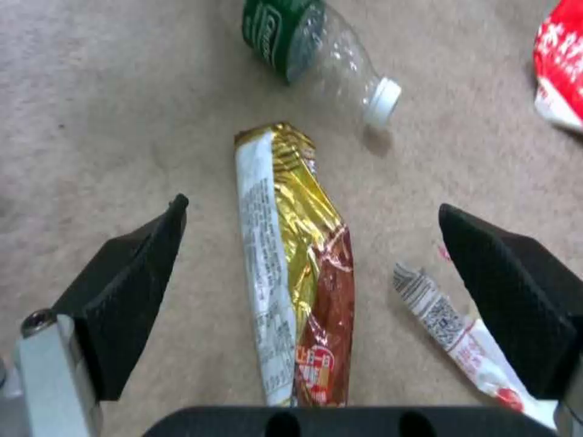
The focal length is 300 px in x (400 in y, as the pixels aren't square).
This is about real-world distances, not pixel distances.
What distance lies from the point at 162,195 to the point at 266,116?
99 millimetres

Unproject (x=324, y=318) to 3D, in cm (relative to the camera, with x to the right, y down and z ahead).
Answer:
(2.0, 4.4, 17.3)

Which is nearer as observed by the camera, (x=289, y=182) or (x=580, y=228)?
(x=289, y=182)

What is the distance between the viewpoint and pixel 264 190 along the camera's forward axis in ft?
0.653

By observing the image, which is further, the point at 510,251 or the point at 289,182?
the point at 289,182

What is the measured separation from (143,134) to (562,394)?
0.251m

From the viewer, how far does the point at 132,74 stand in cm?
24.4

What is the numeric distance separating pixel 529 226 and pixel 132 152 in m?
0.344

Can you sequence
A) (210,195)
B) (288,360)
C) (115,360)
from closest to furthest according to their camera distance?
1. (115,360)
2. (288,360)
3. (210,195)

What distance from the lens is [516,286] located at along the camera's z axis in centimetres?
8.2

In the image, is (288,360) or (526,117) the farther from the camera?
(526,117)

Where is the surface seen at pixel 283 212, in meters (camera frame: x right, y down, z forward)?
(-0.005, -0.003, 0.193)

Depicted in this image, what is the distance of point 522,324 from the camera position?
0.266 feet

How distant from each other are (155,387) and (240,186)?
0.352 feet

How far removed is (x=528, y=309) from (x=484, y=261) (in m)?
0.019

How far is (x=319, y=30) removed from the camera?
0.817 feet

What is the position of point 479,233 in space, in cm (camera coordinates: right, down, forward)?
(6.3, 0.4, 9.9)

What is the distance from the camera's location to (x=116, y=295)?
7.6 centimetres

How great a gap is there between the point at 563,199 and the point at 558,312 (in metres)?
0.298

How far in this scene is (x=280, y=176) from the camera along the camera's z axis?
200 mm

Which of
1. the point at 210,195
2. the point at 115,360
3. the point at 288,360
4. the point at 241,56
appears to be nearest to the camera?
the point at 115,360

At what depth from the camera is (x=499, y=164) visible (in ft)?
0.960

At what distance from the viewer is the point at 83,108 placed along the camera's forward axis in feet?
0.742
